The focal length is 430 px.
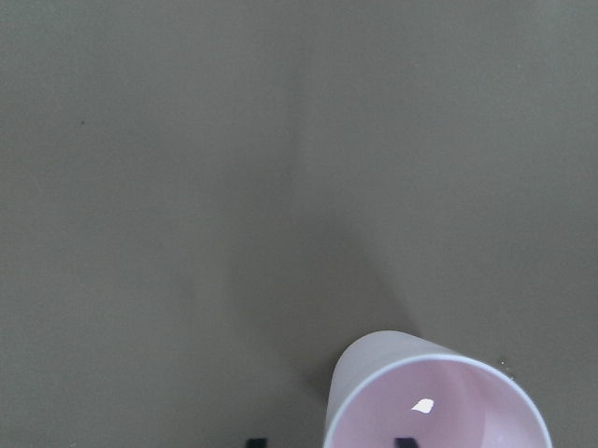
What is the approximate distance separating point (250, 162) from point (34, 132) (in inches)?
4.49

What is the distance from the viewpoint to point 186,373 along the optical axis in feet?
0.73

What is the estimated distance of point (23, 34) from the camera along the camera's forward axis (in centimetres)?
22.6

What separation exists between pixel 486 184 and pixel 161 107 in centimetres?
17.3

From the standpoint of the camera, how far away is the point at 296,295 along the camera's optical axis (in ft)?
0.73

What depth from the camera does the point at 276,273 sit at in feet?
0.73

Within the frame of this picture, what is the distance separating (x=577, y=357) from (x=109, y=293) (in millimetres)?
244

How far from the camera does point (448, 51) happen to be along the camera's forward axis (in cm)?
22.7

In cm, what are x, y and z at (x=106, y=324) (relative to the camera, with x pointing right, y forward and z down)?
(-9.9, 22.3, 5.0)

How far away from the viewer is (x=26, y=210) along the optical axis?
224mm

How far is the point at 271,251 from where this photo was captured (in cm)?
22.4

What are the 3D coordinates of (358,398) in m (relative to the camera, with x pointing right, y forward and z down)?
(0.030, 0.220, 0.087)

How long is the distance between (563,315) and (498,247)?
49mm

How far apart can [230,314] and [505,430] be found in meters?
0.14

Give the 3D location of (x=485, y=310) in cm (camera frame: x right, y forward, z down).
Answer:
(9.6, 22.4, 4.3)

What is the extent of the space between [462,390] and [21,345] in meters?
0.22

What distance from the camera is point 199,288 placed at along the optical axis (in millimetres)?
224

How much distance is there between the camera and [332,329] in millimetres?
223
